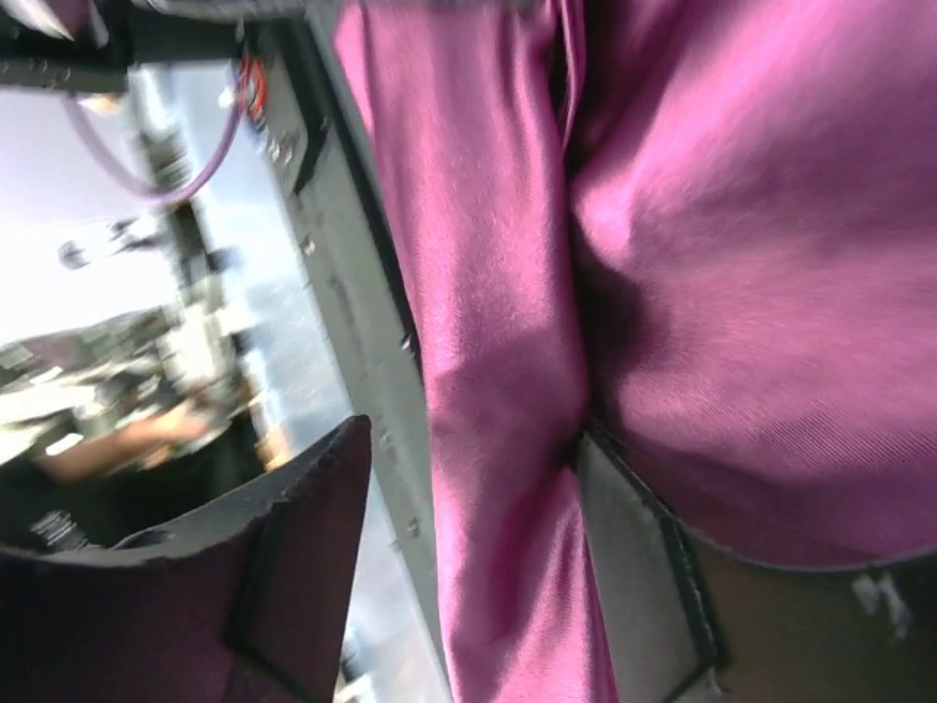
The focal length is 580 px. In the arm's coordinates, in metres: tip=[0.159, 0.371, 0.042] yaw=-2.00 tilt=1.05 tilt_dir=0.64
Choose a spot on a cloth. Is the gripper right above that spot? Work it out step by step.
Cloth: pixel (662, 205)
Going straight down, the gripper lands at: (467, 432)
Gap right in the image ≈ 0.036 m
Gap up in the image ≈ 0.061 m
Image right, in the arm's axes = (cos(yaw), sin(yaw)) = (cos(-2.00), sin(-2.00)) = (-0.416, -0.909)
Image up, in the arm's axes = (-sin(yaw), cos(yaw)) = (0.909, -0.416)
Move = gap right × image right + gap up × image up = 0.036 × (-0.416, -0.909) + 0.061 × (0.909, -0.416) = (0.040, -0.058) m
Target = tip + move = (0.159, 0.371) + (0.040, -0.058) = (0.199, 0.313) m
Length of the move = √(0.040² + (-0.058)²) = 0.070 m
Lined up (within 0.02 m)? 0.070 ≥ 0.02, so no
